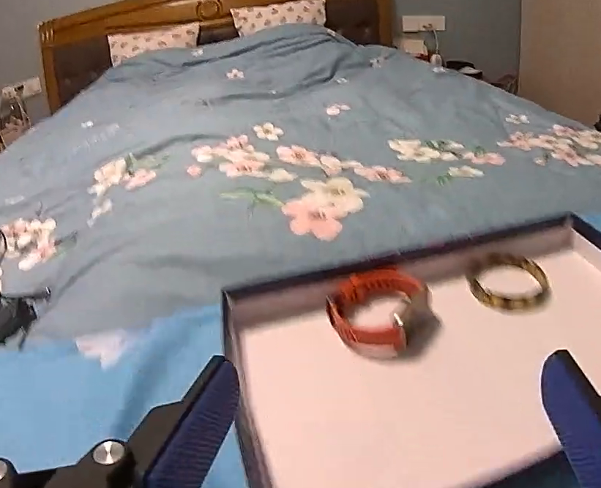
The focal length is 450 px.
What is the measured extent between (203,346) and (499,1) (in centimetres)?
264.0

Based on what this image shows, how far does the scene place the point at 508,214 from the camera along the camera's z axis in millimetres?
551

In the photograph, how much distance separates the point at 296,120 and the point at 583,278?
796mm

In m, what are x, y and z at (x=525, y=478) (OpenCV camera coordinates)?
(0.101, 0.114, 0.173)

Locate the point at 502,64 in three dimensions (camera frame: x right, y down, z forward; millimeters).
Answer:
(1175, -1092, 2360)

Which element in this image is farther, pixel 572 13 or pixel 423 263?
pixel 572 13

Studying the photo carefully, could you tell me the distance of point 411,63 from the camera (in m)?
1.587

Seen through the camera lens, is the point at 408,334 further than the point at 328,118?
No

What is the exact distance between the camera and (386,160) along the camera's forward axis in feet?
2.690

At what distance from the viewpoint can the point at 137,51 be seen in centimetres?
183.1

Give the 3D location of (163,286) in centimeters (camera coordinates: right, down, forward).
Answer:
(-14.9, 4.5, 47.2)

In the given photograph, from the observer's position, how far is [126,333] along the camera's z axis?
322 millimetres

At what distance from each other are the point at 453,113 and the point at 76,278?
90.9cm

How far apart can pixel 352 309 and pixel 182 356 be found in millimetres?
124

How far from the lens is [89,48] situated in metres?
1.878

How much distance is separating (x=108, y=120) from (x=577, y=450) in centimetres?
140.1

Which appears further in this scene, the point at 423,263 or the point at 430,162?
the point at 430,162

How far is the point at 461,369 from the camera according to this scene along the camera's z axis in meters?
0.256

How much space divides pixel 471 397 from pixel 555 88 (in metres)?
2.446

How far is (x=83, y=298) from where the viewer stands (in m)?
0.478

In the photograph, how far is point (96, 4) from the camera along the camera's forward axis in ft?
6.141

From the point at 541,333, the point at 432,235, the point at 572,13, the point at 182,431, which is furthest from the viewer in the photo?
the point at 572,13

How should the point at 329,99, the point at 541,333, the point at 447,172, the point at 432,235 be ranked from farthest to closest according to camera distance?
the point at 329,99, the point at 447,172, the point at 432,235, the point at 541,333
